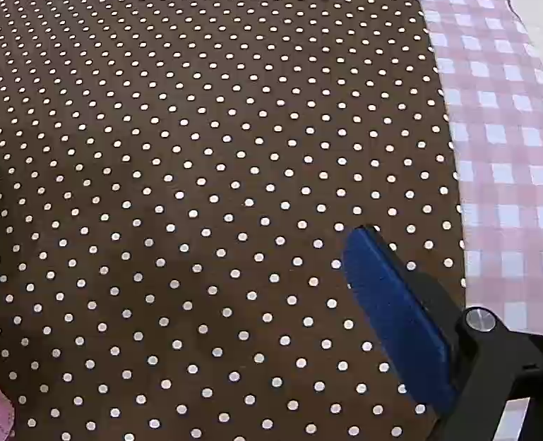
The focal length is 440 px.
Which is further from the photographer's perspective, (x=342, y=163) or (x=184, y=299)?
(x=342, y=163)

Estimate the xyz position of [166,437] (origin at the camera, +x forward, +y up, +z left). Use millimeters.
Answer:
(156, -88, 35)

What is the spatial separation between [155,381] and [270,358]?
0.046 metres

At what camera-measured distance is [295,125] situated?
0.225 metres

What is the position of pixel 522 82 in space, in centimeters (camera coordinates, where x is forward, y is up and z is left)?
(23.8, 7.4, -16.6)

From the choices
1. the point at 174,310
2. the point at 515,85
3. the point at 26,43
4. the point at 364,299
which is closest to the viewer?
the point at 364,299

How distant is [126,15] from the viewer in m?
0.273

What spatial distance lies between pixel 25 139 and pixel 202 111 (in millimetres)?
107

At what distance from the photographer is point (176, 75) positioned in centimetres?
24.3

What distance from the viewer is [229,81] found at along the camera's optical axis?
240mm

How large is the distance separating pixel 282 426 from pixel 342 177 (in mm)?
116

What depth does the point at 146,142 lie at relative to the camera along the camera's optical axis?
221 mm

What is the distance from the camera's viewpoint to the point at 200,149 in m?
0.218

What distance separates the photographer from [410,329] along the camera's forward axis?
0.090 metres

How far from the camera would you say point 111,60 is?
25.2 centimetres

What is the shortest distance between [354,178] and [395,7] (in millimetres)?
145

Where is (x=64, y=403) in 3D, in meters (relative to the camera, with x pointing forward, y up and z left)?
(0.159, -0.083, 0.080)

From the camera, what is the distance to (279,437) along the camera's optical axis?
0.157 metres

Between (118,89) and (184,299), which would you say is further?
(118,89)

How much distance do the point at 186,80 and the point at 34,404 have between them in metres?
0.192

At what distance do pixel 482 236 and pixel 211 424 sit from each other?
144 millimetres

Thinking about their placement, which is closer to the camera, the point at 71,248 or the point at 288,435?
the point at 288,435

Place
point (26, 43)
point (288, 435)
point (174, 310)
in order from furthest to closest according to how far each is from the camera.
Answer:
point (26, 43), point (174, 310), point (288, 435)
